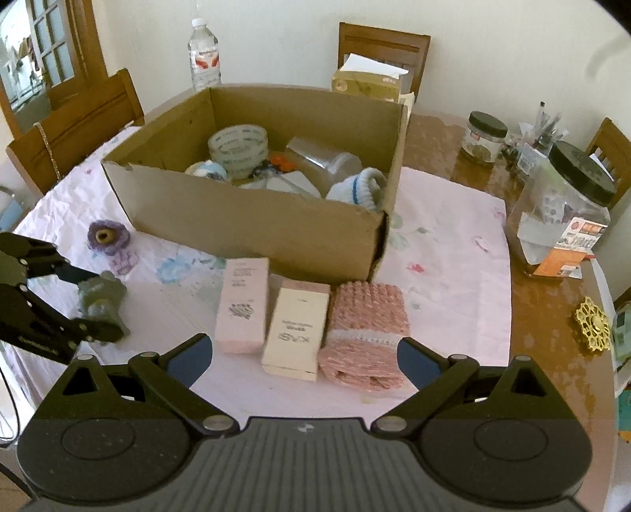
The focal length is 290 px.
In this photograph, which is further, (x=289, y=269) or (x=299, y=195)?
(x=289, y=269)

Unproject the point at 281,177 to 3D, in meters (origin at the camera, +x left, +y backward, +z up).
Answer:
(0.027, -0.313, 0.103)

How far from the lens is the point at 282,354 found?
207mm

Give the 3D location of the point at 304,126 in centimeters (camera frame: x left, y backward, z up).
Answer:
(0.2, -36.7, 19.6)

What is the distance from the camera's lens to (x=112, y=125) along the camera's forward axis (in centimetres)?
57.4

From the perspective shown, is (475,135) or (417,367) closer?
(417,367)

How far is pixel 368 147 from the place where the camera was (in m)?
0.36

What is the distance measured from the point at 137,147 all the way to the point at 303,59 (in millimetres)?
1200

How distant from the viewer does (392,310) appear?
0.22m

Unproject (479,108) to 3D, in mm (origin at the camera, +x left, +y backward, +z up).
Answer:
(-761, -979, 709)

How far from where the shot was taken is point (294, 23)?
3.209 ft

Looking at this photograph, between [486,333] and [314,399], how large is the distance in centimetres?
16.9

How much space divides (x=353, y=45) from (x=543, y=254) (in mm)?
1178

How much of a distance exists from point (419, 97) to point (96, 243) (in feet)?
4.29

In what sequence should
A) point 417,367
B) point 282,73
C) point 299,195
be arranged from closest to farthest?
point 417,367 → point 299,195 → point 282,73

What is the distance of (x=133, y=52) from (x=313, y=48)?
1.22 meters

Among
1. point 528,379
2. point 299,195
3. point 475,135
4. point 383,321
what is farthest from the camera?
point 475,135

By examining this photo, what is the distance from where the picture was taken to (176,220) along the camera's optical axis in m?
0.27

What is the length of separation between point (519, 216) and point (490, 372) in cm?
32.0

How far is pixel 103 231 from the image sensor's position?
27.9cm

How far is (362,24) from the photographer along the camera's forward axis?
2.953ft

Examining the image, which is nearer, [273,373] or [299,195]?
[299,195]

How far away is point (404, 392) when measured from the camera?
0.677 feet
